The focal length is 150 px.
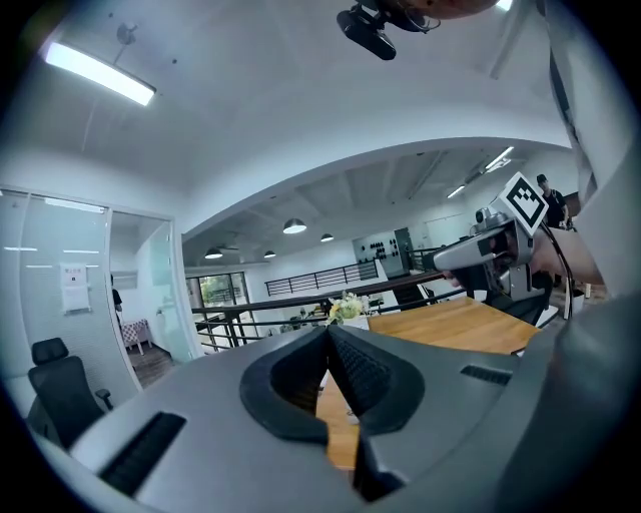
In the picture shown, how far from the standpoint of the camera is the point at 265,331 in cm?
656.4

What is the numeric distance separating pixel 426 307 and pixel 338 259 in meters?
6.218

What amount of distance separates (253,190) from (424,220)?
7639 mm

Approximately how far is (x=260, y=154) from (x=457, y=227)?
881.7 cm

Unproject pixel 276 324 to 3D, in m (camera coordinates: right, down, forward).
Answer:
(-0.506, 0.762, 1.550)

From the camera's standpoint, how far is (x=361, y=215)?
7.020 metres

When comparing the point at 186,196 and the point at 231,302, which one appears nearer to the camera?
the point at 186,196

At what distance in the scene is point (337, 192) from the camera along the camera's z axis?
5.084 metres

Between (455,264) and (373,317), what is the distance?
1100 mm

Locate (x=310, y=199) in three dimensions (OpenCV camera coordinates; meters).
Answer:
(-0.420, -1.964, 5.178)

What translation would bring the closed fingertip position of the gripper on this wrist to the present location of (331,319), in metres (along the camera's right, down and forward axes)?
(0.029, 0.241, 0.554)

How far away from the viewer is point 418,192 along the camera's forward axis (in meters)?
5.940

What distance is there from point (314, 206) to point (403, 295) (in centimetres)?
510.6

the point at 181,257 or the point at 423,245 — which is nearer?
the point at 181,257

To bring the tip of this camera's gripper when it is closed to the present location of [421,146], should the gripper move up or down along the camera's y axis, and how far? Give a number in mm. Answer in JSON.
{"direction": "up", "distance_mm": 1093}

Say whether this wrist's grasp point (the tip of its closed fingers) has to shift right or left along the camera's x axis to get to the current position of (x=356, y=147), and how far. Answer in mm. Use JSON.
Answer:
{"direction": "right", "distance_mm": 297}

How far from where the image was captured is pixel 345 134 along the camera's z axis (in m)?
1.237

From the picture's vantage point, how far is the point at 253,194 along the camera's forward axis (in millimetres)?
1494

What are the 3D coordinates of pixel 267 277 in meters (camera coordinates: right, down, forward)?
(-2.941, 1.173, 7.802)

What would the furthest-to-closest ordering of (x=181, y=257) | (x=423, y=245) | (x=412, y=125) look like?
1. (x=423, y=245)
2. (x=181, y=257)
3. (x=412, y=125)

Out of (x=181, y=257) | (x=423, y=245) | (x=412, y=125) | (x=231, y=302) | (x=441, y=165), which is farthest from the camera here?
(x=423, y=245)

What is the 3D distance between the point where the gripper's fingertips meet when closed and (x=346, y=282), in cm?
725.3

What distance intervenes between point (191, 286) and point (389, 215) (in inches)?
345.59

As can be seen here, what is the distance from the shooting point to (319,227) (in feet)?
23.842

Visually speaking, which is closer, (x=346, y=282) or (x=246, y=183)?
(x=246, y=183)

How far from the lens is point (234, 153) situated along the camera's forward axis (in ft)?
5.272

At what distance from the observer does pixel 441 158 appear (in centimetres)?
325.3
